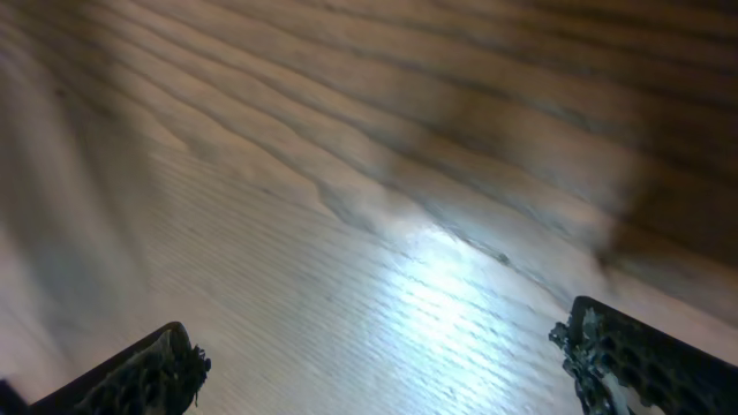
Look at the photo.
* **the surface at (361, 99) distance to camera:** 0.13 m
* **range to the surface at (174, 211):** 0.20 m
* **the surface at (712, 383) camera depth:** 0.06 m
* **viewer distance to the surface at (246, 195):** 0.17 m
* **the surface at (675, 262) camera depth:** 0.10 m
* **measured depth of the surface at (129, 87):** 0.20 m
